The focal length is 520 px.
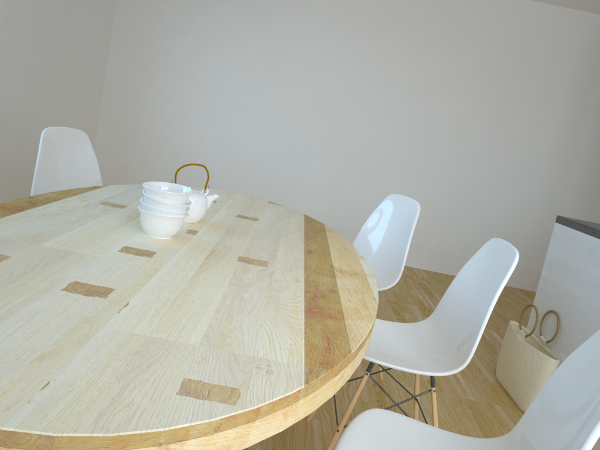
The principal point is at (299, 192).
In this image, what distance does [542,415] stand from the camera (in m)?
1.16

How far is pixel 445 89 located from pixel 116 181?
10.8 ft

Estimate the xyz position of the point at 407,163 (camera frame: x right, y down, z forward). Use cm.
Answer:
(104, -28, 502)

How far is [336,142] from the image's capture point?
500cm

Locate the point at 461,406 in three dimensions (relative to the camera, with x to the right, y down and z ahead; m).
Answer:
(0.77, 1.02, 2.46)

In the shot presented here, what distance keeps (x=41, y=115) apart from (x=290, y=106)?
2.15m

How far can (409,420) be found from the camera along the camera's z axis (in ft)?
4.32

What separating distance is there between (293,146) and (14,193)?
241 centimetres

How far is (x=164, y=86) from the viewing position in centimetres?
494

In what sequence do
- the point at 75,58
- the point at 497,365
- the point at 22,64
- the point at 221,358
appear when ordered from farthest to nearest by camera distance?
the point at 75,58 → the point at 22,64 → the point at 497,365 → the point at 221,358

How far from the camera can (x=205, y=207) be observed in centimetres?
187

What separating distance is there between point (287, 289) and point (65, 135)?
5.99ft

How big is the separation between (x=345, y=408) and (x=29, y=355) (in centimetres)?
171

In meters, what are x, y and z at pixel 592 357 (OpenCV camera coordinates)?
(0.61, 0.35, 1.09)

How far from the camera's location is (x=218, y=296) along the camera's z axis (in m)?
1.19

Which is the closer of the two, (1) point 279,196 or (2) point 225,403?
(2) point 225,403

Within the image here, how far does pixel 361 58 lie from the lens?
490cm

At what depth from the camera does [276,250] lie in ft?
5.66

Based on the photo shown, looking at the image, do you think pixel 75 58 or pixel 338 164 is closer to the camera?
pixel 75 58

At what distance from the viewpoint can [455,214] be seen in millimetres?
5077

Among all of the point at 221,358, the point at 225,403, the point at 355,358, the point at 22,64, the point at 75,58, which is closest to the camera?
the point at 225,403

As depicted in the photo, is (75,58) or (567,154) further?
(567,154)

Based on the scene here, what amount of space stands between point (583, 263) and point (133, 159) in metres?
3.97
